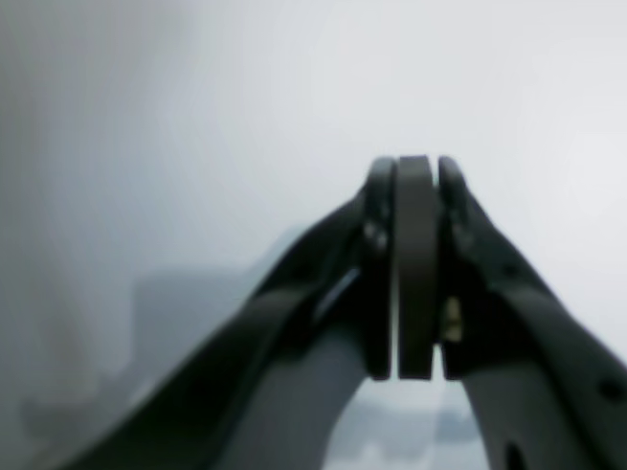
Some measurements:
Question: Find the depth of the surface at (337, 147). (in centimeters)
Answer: 21.2 centimeters

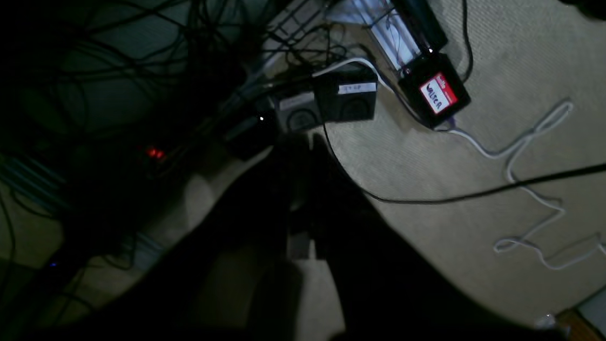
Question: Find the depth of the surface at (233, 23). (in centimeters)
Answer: 35.8 centimeters

